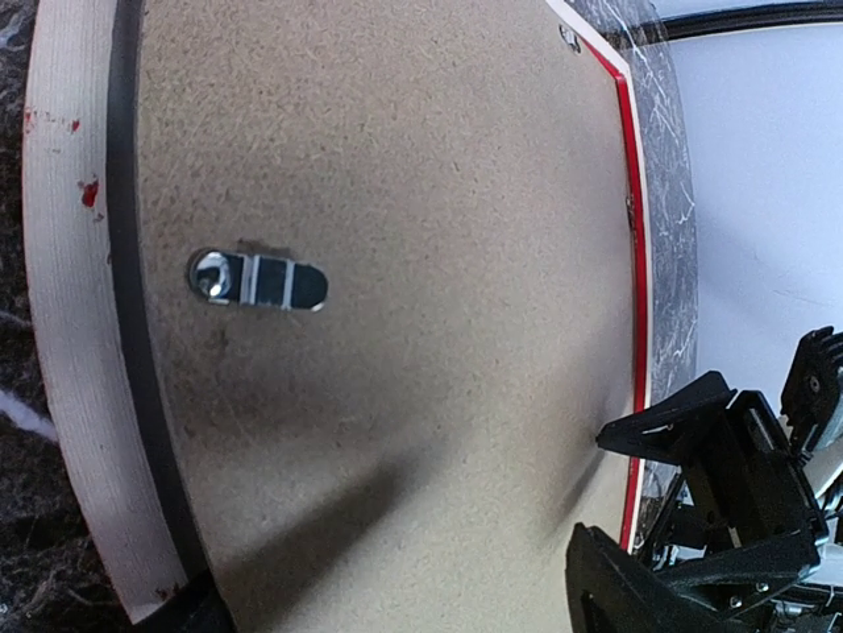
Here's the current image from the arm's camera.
What horizontal-and-vertical displacement aligns the gripper with the small metal clip seen at [224, 277]? [metres] Roughly is fine. left: 0.03 metres and up: 0.06 metres
